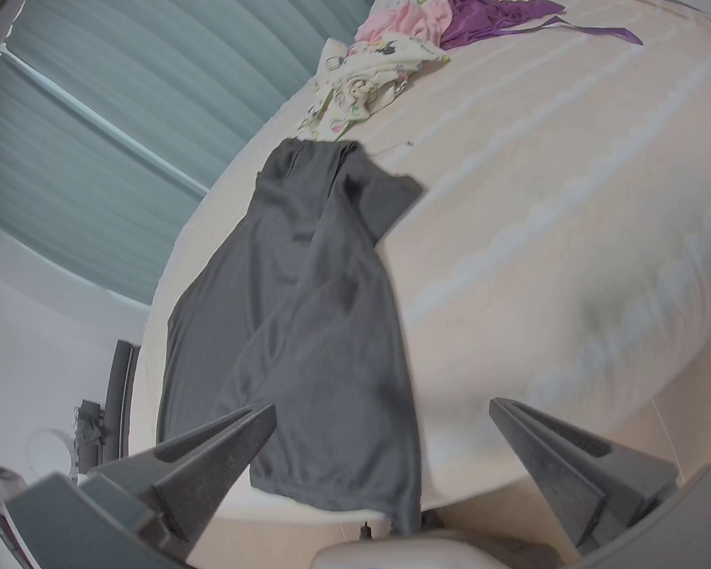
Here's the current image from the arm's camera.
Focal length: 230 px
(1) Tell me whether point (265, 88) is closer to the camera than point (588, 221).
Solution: nope
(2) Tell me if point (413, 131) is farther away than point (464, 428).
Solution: yep
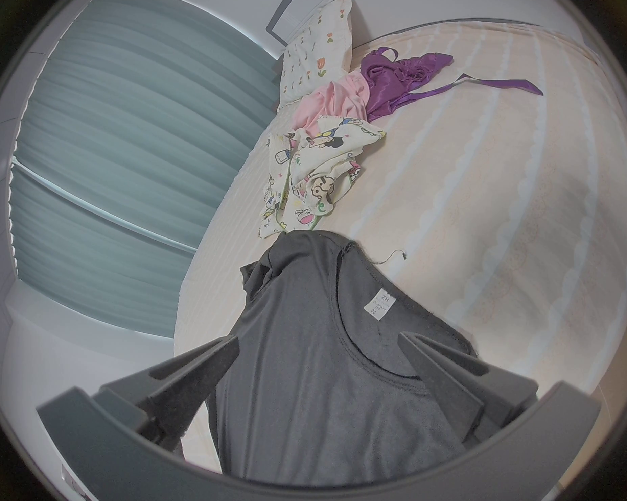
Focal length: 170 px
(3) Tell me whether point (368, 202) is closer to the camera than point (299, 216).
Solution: yep
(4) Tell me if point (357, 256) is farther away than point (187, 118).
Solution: nope
